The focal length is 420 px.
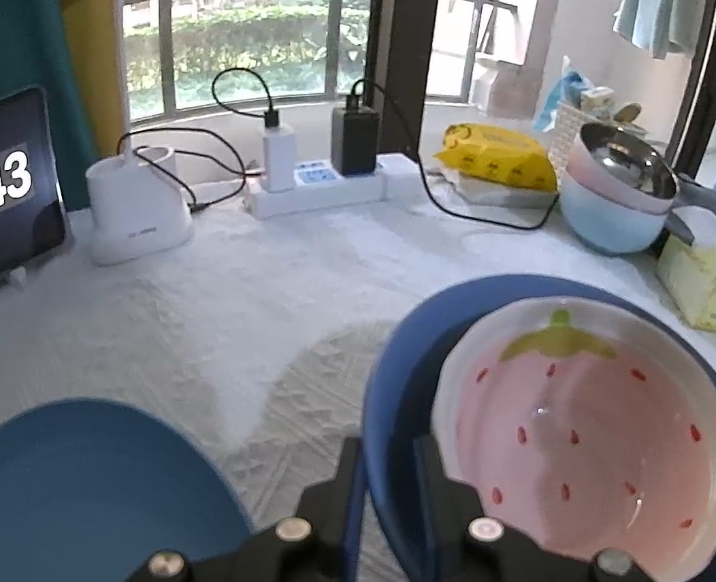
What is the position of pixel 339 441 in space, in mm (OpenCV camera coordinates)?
(-10, 77, 205)

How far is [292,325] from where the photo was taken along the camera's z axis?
0.273m

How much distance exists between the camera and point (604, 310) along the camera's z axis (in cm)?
15.2

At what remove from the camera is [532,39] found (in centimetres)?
179.2

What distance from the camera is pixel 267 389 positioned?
0.229m

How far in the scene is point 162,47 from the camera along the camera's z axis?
4.719ft

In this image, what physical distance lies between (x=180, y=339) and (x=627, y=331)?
25.7 centimetres

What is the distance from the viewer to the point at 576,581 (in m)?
0.056

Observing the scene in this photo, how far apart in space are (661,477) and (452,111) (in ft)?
7.213

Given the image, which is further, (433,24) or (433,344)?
(433,24)

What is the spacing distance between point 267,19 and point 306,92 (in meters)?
0.432

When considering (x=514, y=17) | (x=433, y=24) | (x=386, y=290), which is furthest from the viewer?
(x=514, y=17)

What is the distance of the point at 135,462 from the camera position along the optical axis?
15.7cm

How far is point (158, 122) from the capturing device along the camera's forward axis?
63.58 inches

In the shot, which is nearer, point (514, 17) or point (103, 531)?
point (103, 531)

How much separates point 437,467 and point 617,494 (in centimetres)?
10.5

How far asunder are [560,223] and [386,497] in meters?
0.403

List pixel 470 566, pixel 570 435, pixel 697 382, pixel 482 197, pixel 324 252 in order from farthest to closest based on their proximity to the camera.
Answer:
1. pixel 482 197
2. pixel 324 252
3. pixel 570 435
4. pixel 697 382
5. pixel 470 566

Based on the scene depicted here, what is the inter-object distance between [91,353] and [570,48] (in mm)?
2547

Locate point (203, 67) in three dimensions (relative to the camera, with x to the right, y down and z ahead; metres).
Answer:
(-0.701, -1.028, 1.602)

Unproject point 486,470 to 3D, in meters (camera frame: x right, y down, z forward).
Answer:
(0.049, 0.068, 0.144)

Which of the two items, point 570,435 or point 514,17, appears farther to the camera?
point 514,17

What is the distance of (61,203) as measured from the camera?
0.319m
